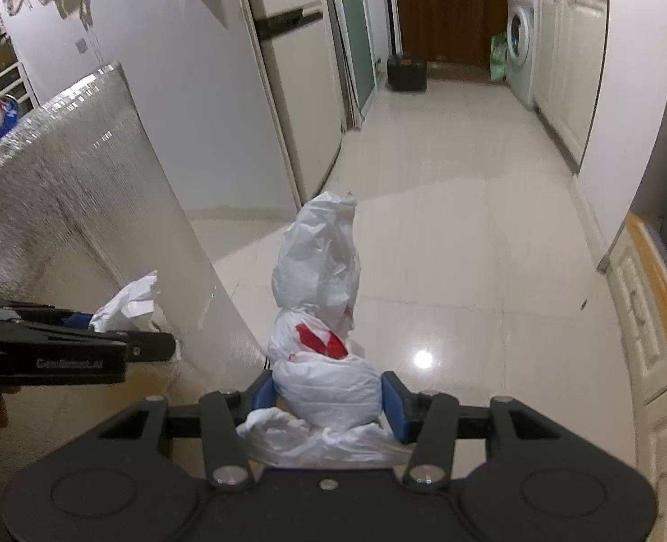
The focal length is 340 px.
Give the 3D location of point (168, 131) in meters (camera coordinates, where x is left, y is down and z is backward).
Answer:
(0.571, -0.497, -1.001)

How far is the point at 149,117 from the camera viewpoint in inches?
38.02

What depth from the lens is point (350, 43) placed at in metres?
1.356

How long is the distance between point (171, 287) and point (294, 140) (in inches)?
28.32

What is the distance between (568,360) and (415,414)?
34.31 inches

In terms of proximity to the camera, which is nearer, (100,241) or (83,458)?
(83,458)

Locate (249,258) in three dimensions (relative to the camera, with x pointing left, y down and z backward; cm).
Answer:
(28.6, -4.6, -112.0)

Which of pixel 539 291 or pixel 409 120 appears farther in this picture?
pixel 409 120

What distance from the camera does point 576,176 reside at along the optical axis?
1082 millimetres

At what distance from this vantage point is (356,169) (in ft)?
4.531

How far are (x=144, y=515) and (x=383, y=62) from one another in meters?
2.676

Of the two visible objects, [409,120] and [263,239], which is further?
[409,120]

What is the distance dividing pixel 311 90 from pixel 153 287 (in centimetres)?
109.4

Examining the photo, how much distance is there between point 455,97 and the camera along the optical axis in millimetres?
1876

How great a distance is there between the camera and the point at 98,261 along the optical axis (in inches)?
12.58

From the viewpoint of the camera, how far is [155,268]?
42.0 cm

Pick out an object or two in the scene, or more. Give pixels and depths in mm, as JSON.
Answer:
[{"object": "white plastic trash bag", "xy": [324, 307], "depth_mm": 156}, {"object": "paper bag", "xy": [128, 305], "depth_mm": 182}]

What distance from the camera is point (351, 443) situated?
0.350 feet
